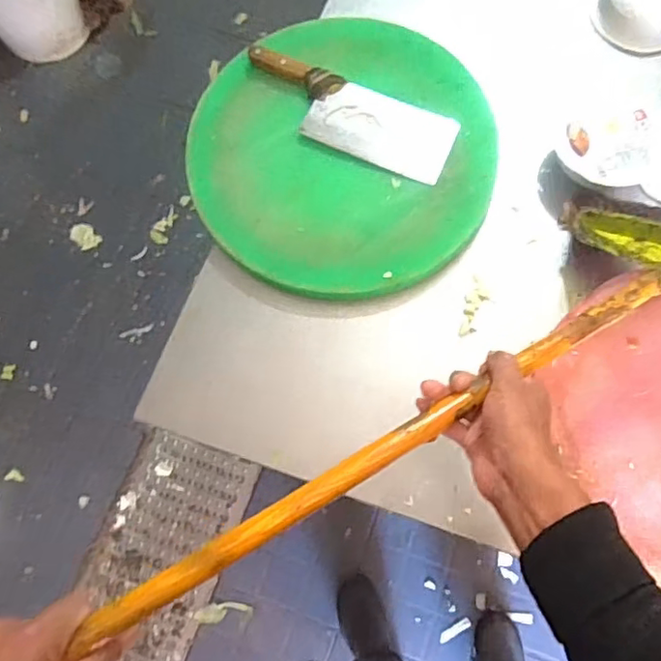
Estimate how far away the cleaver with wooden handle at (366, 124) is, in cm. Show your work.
Edges: (246, 53), (457, 136)
Real size ~ 30.8 cm
Size in pixels = sqrt((457 - 246)**2 + (136 - 53)**2) = 227 px
Focal length ~ 600 px
Depth = focal length * real size / size in pixels = 600 * 30.8 / 227 = 81.4 cm
